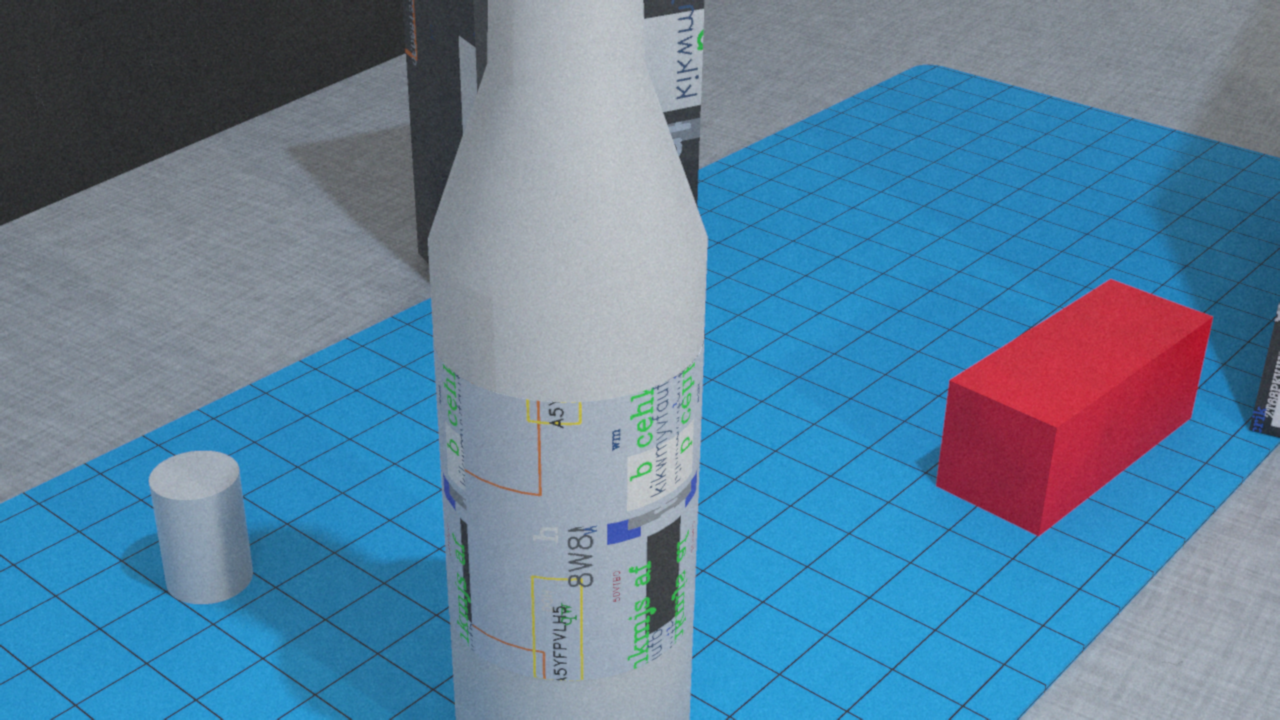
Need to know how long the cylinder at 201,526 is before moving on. It's about 1.7 in long.
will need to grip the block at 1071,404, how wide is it About 2.1 in across.
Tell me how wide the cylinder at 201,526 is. Around 0.9 in, I'd say.
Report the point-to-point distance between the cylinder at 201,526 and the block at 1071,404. 9.9 in or so.
